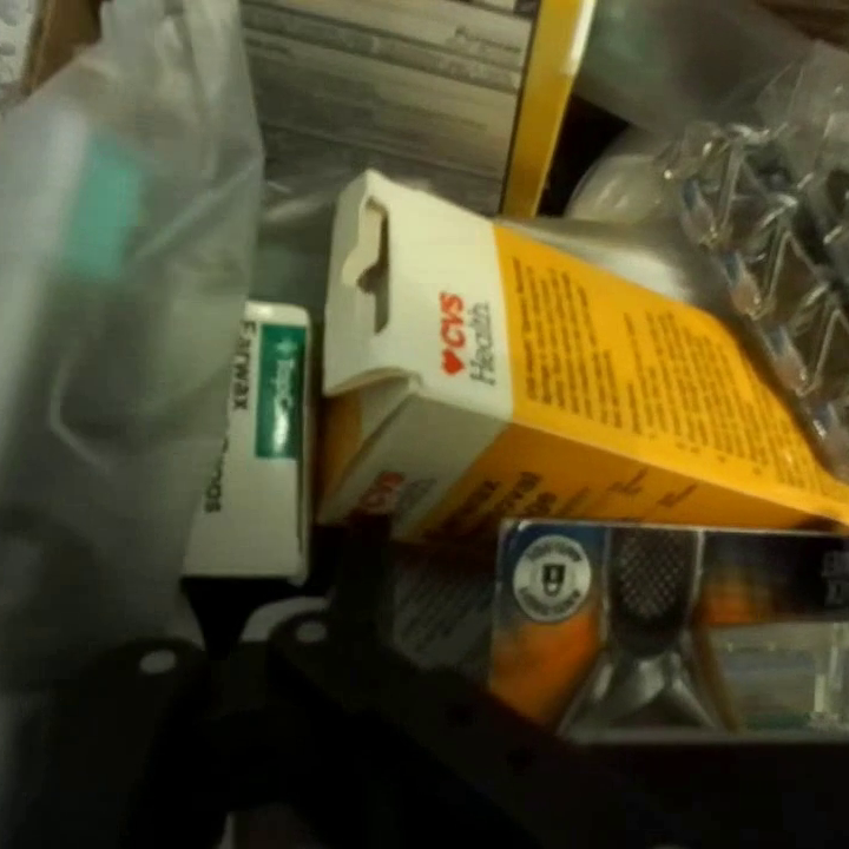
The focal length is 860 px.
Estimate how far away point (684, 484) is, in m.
0.15
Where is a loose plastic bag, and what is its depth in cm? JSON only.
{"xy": [138, 413], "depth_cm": 11.8}
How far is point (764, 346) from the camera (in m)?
0.18
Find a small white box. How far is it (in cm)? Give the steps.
Position in the image: (262, 484)
Edge pixels: (246, 579), (264, 302)
Apparent size = √((264 - 246)² + (579 - 302)²) = 278 px
Real size ≈ 4.3 cm
Distance = focal length · real size / apparent size = 860 · 4.3 / 278 = 13.3 cm
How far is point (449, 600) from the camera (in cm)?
15.5
